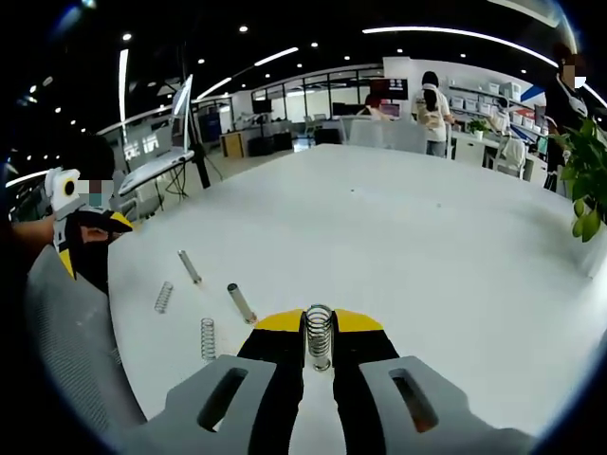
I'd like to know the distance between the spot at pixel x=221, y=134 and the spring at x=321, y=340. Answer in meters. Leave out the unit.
6.44
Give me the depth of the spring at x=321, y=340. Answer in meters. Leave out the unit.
0.11
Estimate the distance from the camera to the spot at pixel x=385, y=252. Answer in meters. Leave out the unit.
0.29
